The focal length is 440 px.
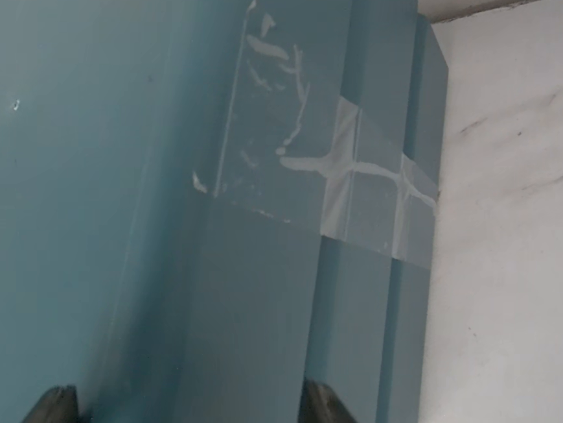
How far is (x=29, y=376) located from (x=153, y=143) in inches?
2.74

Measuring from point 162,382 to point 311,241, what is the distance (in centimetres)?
6.5

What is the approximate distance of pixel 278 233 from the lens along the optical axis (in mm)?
121

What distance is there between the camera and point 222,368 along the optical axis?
102 millimetres

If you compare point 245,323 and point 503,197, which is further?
point 503,197

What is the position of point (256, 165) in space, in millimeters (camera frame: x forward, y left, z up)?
(109, 7, 11)

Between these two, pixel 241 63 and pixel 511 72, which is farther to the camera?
pixel 511 72

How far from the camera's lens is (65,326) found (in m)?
0.11

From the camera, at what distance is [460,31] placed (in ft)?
1.00

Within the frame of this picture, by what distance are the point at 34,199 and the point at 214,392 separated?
0.08m

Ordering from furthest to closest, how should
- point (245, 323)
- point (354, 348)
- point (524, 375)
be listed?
point (524, 375) > point (354, 348) > point (245, 323)

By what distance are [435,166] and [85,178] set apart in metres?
0.21

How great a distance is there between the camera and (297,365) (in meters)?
0.13

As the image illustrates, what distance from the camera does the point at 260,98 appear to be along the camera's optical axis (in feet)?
0.36

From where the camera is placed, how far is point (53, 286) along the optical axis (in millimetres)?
111

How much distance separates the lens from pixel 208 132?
9.3 cm

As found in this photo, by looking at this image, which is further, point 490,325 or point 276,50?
point 490,325

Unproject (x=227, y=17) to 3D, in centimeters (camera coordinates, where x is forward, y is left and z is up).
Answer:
(9.6, 1.3, 4.2)

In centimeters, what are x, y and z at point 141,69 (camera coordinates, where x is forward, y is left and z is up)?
(10.8, 3.7, 3.5)

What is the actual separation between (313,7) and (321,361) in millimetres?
103

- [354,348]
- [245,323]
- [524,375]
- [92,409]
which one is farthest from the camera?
[524,375]

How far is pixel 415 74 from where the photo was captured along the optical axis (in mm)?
230
